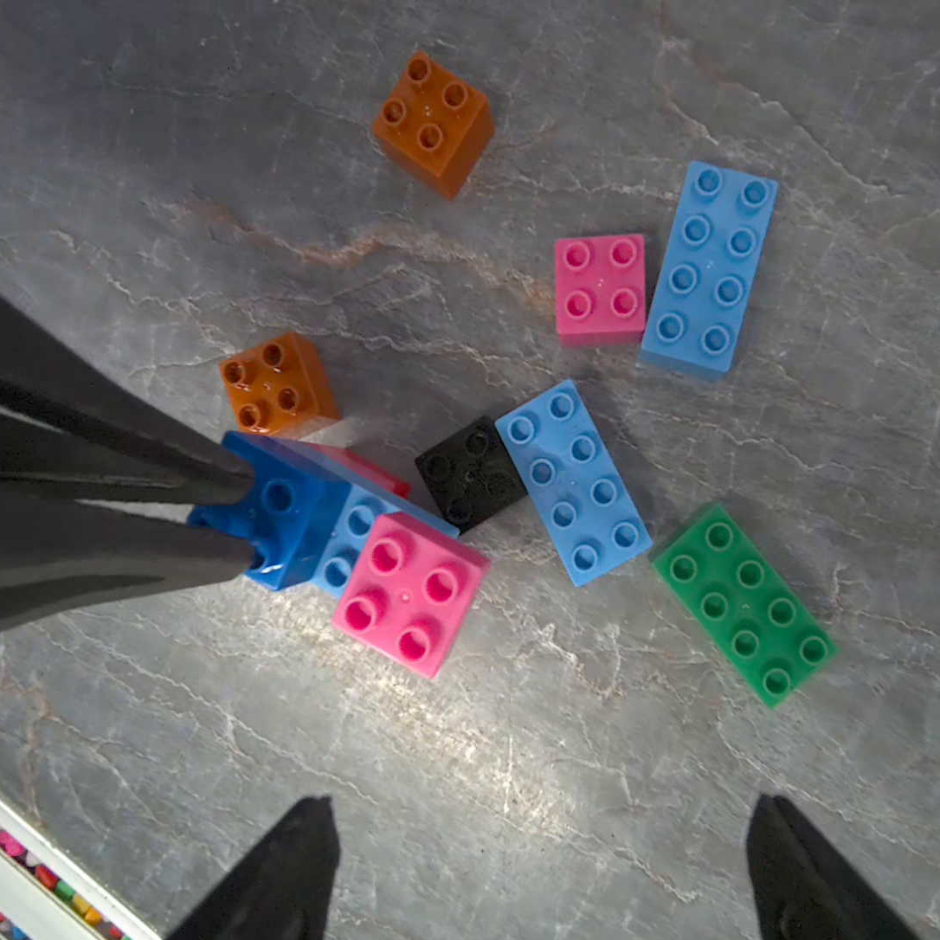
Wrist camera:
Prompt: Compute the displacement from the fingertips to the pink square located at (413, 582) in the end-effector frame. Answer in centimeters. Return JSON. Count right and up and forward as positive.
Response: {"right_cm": -3.4, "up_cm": 0.1, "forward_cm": 6.8}

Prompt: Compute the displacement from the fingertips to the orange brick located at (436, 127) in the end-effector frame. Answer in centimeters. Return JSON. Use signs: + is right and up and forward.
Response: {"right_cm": -3.8, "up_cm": 10.7, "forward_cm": 17.7}

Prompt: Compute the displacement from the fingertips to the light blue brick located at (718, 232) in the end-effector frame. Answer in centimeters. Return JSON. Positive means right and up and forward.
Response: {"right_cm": 6.2, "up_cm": 7.6, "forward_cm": 16.0}

